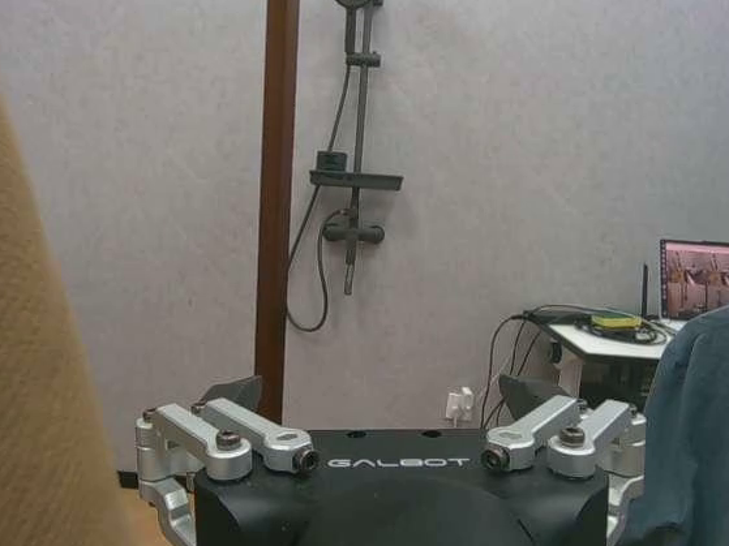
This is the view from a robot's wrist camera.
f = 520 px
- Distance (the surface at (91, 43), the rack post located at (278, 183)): 123 cm
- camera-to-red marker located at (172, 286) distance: not found
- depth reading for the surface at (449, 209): 165 cm
